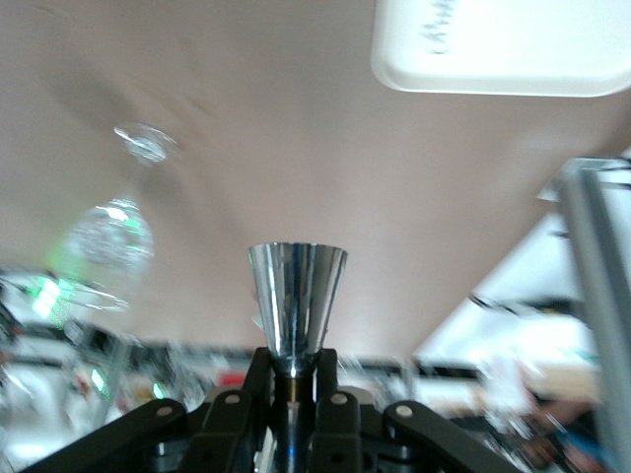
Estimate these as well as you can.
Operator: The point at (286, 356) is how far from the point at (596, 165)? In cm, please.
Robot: 43 centimetres
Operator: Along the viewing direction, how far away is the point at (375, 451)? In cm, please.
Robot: 11 centimetres
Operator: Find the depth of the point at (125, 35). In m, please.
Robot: 0.33 metres
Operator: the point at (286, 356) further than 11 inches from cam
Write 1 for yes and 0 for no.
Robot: 0
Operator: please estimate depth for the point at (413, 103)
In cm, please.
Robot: 37 centimetres
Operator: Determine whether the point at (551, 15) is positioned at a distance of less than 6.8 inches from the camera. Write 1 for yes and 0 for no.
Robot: 0
